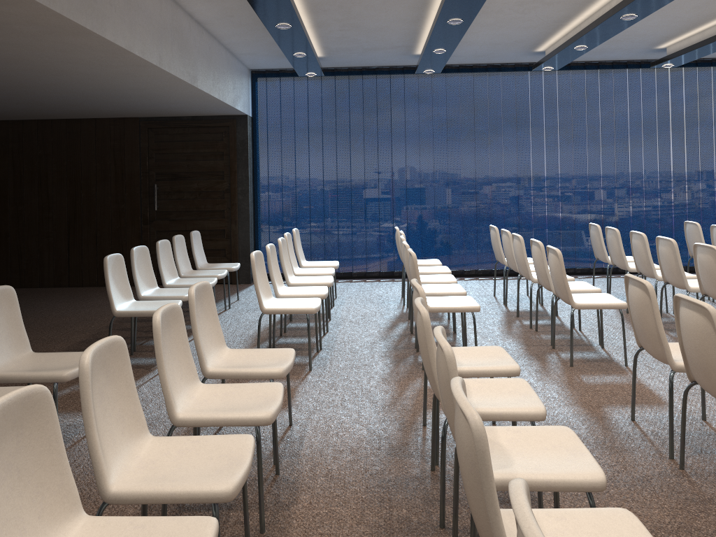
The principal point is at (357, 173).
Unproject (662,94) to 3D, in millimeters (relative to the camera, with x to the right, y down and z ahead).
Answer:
(4472, -1162, 9000)

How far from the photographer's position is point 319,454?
327 cm

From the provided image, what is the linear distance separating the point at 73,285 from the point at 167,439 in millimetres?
7411

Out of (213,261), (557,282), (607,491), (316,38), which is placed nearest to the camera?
(607,491)

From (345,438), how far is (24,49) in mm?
3506

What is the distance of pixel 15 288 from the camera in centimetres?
894

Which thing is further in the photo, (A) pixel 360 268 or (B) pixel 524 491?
(A) pixel 360 268

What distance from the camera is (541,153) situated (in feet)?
29.7

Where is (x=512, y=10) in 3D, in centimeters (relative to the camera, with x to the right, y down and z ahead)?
(156, -165, 619)

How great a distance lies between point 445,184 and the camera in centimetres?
907

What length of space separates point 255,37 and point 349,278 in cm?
391

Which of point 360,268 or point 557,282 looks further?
point 360,268

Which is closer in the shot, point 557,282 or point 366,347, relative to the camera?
point 557,282

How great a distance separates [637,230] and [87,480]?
8.08 metres

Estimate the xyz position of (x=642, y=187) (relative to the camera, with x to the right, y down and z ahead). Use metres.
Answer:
(4.18, 0.19, 9.02)

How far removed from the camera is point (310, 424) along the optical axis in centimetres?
369

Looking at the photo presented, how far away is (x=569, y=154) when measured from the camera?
9.04 m

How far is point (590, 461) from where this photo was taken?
2.12 metres

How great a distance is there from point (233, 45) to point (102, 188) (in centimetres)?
318

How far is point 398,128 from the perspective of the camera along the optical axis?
9088mm

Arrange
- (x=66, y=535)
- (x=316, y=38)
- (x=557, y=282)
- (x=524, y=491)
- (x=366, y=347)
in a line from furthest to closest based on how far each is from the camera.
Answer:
(x=316, y=38), (x=366, y=347), (x=557, y=282), (x=66, y=535), (x=524, y=491)

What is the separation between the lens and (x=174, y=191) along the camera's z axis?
8.96 m

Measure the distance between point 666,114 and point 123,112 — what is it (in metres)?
7.78
